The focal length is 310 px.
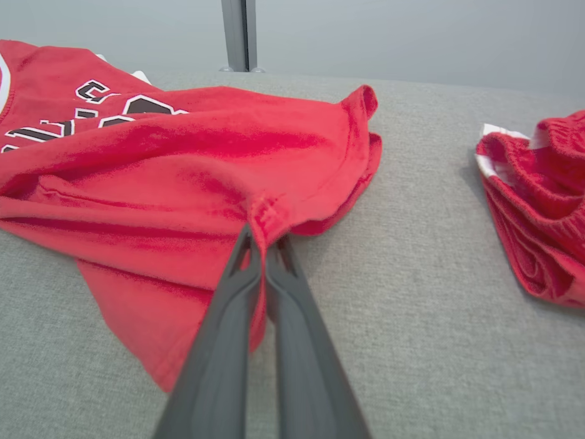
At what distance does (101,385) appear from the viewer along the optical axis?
5.55 inches

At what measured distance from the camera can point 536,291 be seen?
0.175 meters

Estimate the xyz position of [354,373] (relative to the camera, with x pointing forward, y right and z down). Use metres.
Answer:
(0.151, 0.030, 0.074)

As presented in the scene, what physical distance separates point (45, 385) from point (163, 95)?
8.59 inches

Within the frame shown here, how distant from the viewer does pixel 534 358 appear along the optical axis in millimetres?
160

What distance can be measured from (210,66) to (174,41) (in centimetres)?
8.8

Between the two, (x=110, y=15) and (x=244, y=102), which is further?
(x=110, y=15)

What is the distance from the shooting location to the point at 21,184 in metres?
0.182

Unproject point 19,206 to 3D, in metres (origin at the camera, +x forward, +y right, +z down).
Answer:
(0.175, -0.172, -0.008)

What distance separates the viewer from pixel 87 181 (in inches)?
7.58

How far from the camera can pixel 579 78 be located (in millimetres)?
573

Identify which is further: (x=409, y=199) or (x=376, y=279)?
(x=409, y=199)

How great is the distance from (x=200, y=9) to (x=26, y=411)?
657 millimetres

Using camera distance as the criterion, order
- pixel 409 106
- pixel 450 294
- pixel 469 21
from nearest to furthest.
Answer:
1. pixel 450 294
2. pixel 409 106
3. pixel 469 21

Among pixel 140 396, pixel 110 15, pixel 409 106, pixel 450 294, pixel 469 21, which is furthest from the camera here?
pixel 110 15

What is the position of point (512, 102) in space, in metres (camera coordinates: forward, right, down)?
(0.342, 0.238, -0.127)

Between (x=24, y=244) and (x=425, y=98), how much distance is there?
1.249 feet

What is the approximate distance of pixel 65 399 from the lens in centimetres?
13.7

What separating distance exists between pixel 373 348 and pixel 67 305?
0.168 m

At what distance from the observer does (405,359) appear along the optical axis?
0.156 meters

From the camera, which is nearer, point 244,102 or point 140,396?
point 140,396

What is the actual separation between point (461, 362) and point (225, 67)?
66.5cm

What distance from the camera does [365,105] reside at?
0.217m
